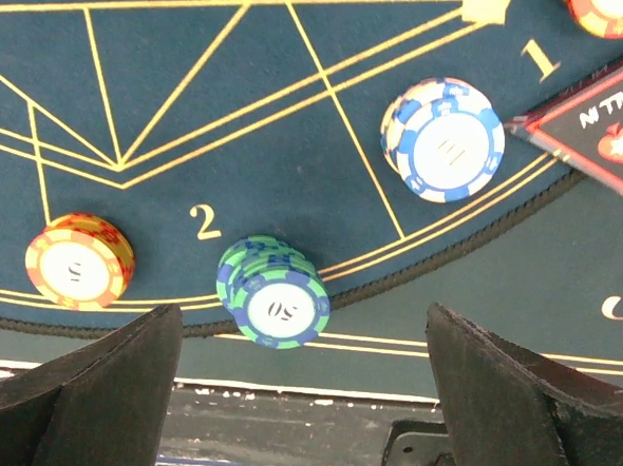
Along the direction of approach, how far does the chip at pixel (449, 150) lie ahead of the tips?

0.064 m

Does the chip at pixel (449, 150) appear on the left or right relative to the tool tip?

right

